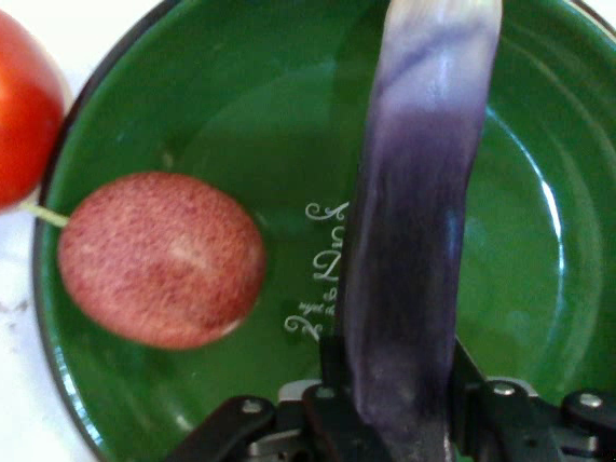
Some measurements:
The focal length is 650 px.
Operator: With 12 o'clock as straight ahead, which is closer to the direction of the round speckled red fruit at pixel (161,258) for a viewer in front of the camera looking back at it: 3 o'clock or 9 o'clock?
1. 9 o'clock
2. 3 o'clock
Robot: 2
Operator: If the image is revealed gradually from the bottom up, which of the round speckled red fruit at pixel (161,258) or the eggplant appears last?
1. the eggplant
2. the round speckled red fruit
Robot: 1
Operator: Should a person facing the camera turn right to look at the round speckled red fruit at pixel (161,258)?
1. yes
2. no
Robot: 1
